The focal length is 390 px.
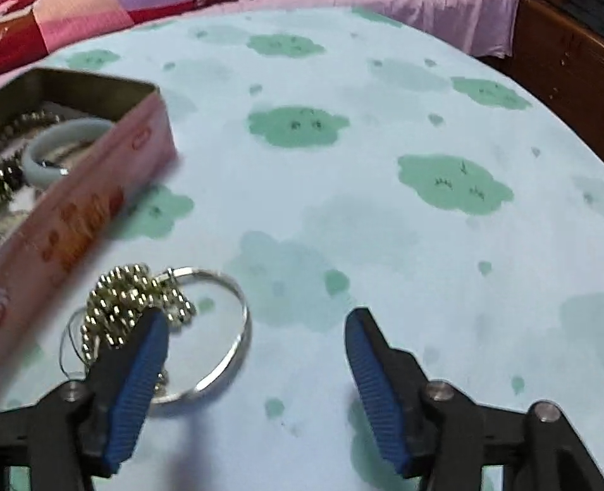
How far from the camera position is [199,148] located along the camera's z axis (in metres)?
0.232

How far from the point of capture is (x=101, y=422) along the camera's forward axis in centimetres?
6.6

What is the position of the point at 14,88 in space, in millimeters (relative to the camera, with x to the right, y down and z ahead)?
(-219, -119, 220)

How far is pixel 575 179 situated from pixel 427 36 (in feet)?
0.702

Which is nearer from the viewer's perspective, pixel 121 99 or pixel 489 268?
pixel 489 268

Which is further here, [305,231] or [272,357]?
[305,231]

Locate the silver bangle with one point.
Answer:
(224, 341)

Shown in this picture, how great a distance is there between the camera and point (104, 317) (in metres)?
0.150

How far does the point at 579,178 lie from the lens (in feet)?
0.695

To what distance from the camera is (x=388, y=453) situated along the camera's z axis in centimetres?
7.8

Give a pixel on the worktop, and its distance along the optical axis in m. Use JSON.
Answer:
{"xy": [389, 229], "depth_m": 0.193}

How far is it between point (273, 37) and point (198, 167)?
182 mm

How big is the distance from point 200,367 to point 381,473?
83 mm

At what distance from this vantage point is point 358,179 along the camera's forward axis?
0.703 ft

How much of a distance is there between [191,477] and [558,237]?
0.214 meters

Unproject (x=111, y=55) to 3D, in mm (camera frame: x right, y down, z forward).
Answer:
(-181, -184, 311)

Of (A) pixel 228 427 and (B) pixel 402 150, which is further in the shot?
(B) pixel 402 150

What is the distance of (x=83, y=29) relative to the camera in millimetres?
653

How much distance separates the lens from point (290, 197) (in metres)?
0.206
